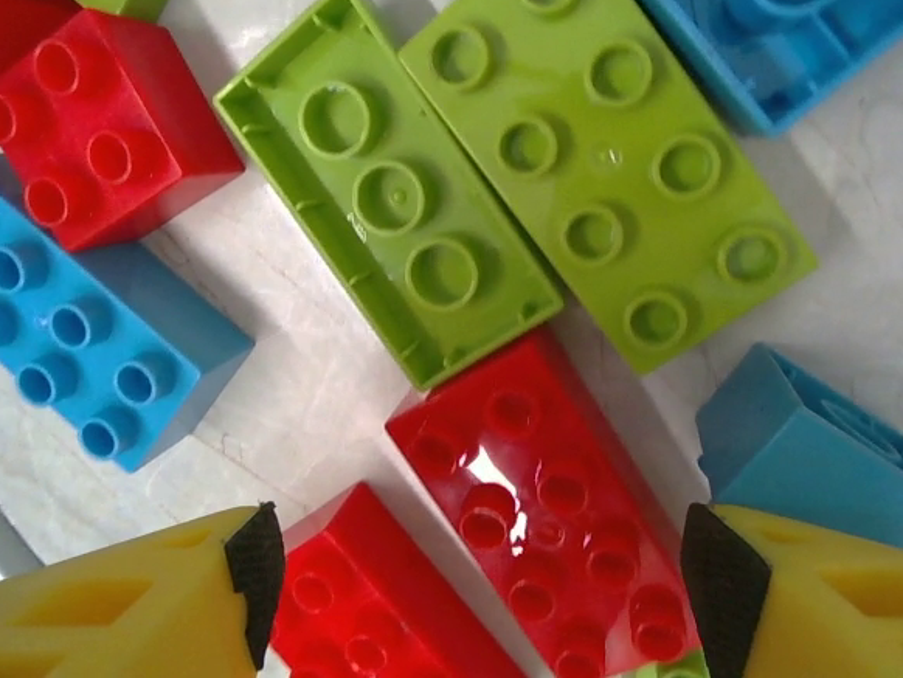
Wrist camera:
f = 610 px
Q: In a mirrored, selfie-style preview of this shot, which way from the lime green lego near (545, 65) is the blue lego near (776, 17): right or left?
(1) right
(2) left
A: (2) left
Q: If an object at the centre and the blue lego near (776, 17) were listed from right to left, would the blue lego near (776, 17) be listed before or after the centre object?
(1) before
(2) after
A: (1) before
